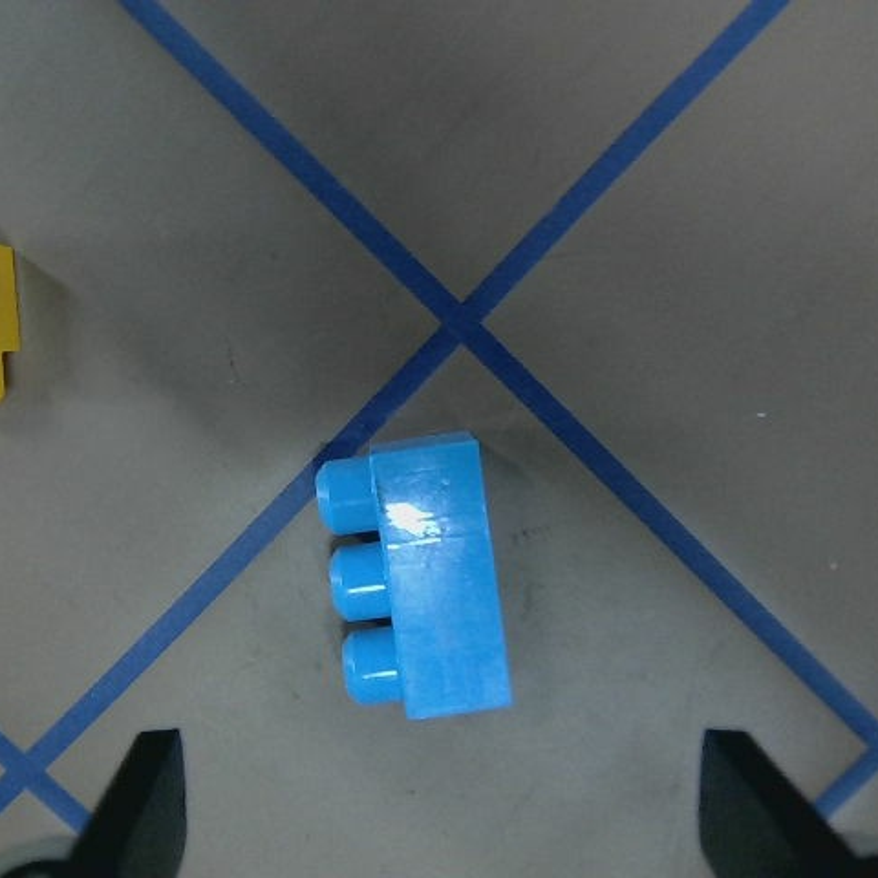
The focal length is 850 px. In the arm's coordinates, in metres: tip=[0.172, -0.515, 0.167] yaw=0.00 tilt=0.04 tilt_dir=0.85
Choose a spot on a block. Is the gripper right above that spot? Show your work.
Block: pixel (423, 577)
Going straight down, the gripper lands at: (410, 580)
Gap right in the picture ≈ 0.004 m
Gap up in the picture ≈ 0.001 m
Picture right, in the arm's axes = (cos(yaw), sin(yaw)) = (cos(0.00), sin(0.00)) = (1.000, 0.000)
Picture up, in the arm's axes = (-sin(yaw), cos(yaw)) = (0.000, 1.000)
Move = gap right × picture right + gap up × picture up = 0.004 × (1.000, 0.000) + 0.001 × (0.000, 1.000) = (0.004, 0.001) m
Goal = tip + move = (0.172, -0.515) + (0.004, 0.001) = (0.176, -0.514) m
Distance to move = √(0.004² + 0.001²) = 0.004 m
Lined up (within 0.02 m)? 0.004 < 0.02, so yes
